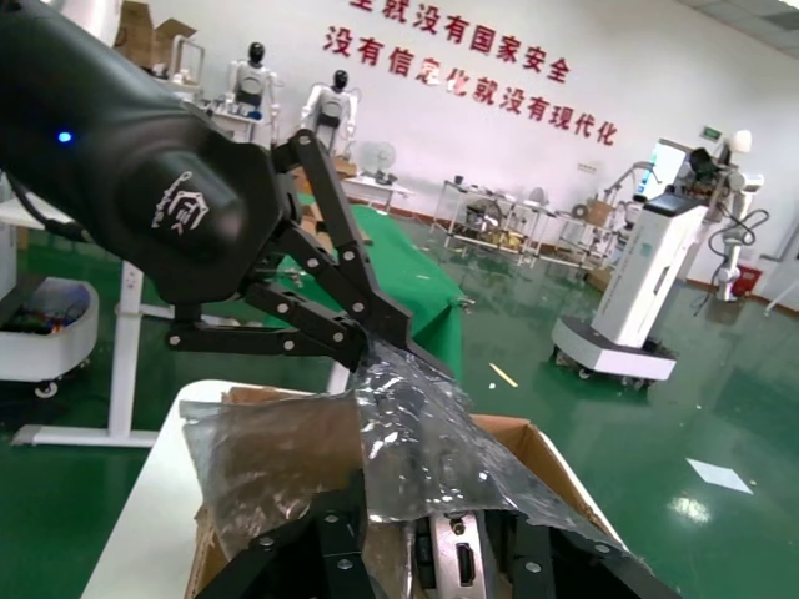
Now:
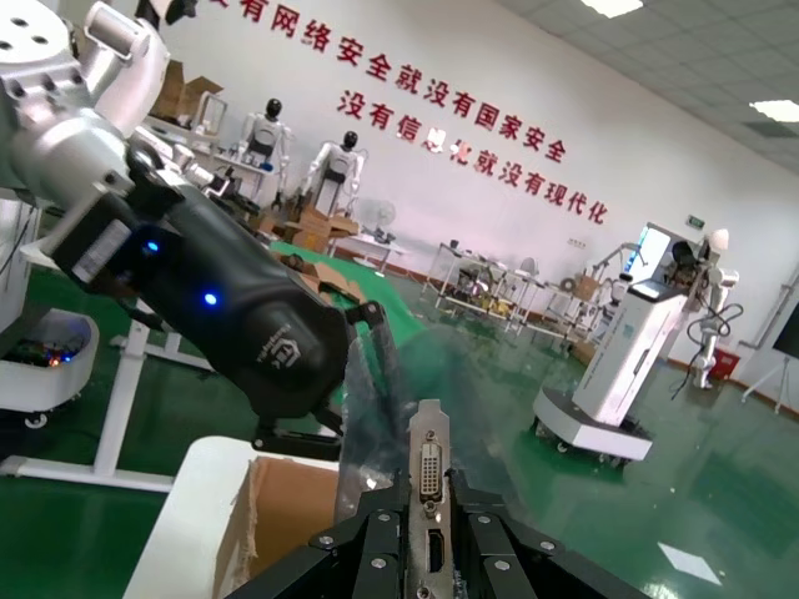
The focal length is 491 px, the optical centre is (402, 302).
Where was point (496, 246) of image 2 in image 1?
[502, 179]
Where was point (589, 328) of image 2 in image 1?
[604, 255]
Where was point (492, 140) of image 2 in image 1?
[490, 65]
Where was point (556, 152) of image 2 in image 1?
[559, 72]
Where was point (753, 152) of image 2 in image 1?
[773, 49]
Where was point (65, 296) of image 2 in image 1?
[62, 265]
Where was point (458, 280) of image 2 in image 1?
[466, 217]
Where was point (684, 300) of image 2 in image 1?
[704, 211]
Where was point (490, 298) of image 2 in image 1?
[500, 233]
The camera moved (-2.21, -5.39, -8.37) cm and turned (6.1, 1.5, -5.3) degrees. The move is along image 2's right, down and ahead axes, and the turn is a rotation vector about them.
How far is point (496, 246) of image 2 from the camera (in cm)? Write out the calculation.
In image 1: (502, 179)
Lens distortion: small
With the camera's turn undone = (502, 179) rotated by (-6.1, -1.5, 5.3) degrees = (495, 243)
Shift in y = 243 - 246 = -3 px, too small to triangulate
Depth ≈ 718.7 cm
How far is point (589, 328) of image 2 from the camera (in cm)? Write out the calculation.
In image 1: (604, 255)
Lens distortion: small
With the camera's turn undone = (604, 255) rotated by (-6.1, -1.5, 5.3) degrees = (590, 326)
Shift in y = 326 - 328 = -2 px, too small to triangulate
Depth ≈ 679.8 cm
